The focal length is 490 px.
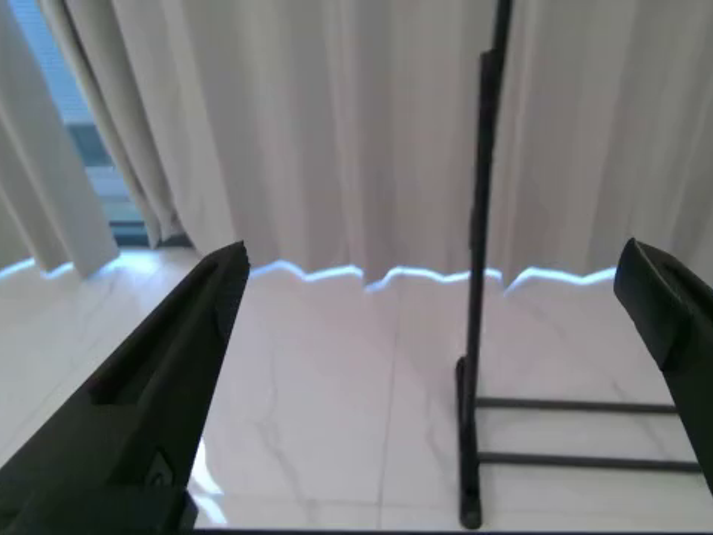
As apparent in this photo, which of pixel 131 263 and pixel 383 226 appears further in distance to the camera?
pixel 131 263

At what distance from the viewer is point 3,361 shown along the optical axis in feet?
4.261

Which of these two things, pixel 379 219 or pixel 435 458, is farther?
pixel 379 219

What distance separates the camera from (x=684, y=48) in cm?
106.2

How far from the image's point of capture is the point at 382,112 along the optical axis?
1.260 metres

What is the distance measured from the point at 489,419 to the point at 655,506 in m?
0.340

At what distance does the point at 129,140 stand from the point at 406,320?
957 millimetres

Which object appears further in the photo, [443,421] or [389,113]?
[389,113]

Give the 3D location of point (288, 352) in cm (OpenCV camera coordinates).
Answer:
(-16.9, 22.1, 125.5)

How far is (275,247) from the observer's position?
1.563m

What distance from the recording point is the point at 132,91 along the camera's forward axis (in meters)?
1.377

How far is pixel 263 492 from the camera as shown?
0.929 metres

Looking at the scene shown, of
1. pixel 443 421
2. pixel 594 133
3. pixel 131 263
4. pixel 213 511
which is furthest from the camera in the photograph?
pixel 131 263

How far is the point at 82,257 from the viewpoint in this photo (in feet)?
5.188

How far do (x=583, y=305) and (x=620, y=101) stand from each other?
1.820 feet

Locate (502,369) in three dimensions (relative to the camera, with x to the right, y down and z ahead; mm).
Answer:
(360, 250, 1150)

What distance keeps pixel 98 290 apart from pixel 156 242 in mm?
254

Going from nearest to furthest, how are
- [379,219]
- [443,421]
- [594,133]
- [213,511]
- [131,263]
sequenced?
[213,511] < [443,421] < [594,133] < [379,219] < [131,263]

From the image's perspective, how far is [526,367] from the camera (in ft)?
3.768

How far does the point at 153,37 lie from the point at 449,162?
825 mm

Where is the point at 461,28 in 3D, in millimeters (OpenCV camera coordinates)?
(249, -563, 1118)

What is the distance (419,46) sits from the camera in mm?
1162

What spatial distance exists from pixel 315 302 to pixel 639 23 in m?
1.081
